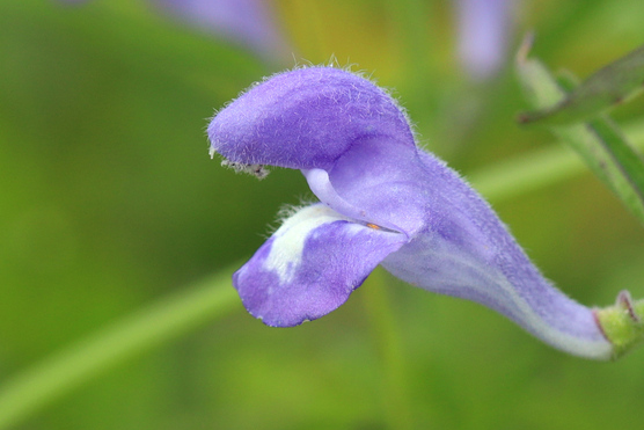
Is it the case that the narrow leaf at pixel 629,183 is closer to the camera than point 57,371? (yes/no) Yes.
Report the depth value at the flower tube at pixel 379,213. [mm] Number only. 63
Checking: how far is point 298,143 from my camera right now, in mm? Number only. 64
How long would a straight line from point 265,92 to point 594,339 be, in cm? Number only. 2
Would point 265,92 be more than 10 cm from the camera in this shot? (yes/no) No.
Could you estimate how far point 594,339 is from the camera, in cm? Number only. 7
